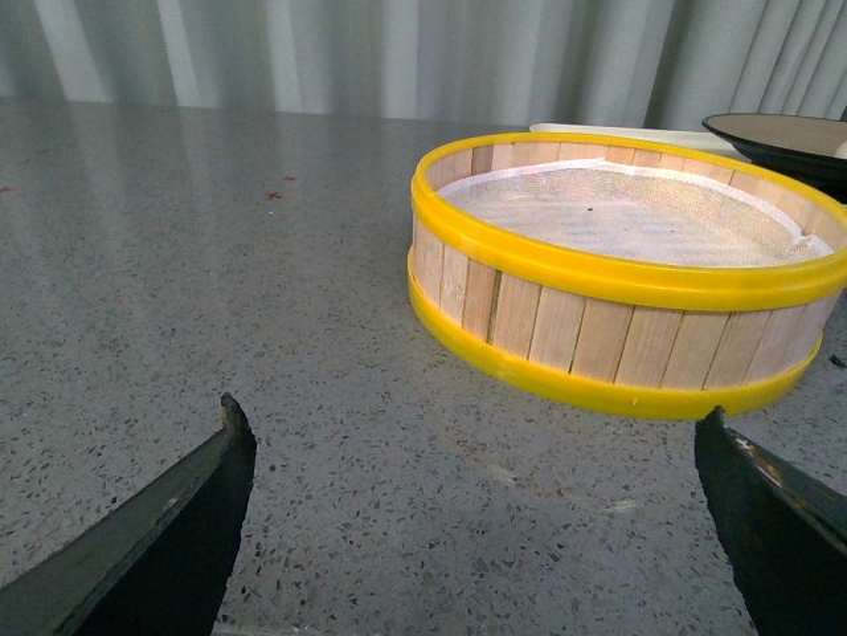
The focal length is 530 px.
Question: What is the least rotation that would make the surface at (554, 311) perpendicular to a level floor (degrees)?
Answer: 3

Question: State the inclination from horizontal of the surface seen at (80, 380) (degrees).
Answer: 0

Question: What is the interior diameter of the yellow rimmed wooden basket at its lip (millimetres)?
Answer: 215

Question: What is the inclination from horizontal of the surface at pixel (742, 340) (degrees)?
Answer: 90

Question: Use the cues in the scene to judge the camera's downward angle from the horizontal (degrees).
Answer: 31

